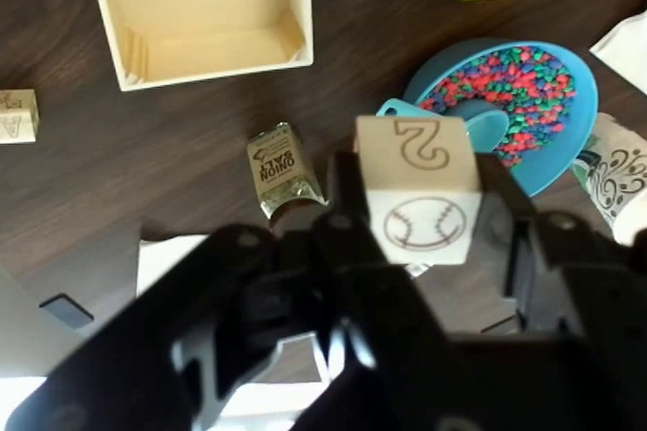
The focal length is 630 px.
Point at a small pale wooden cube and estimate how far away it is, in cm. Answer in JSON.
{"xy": [11, 115], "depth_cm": 44.7}
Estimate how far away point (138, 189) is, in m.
0.548
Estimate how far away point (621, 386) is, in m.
0.075
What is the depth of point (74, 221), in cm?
55.4
